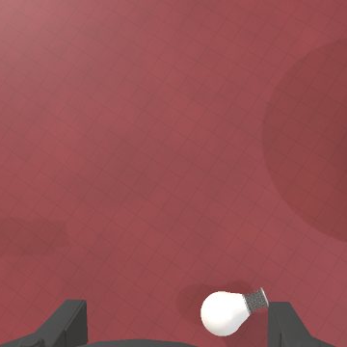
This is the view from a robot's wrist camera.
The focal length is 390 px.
Guess how far the bulb at <229, 310> is from the lens. Measure in cm. Return JSON.
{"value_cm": 24.3}
What depth does the camera see the point at <99, 127> at, in cm? Return JSON.
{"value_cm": 30.0}
How far does the point at <66, 297> lie from the point of view of this shot, in cm? Return JSON.
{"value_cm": 28.5}
Range to the point at <24, 233>, in cm? Return JSON.
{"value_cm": 29.6}
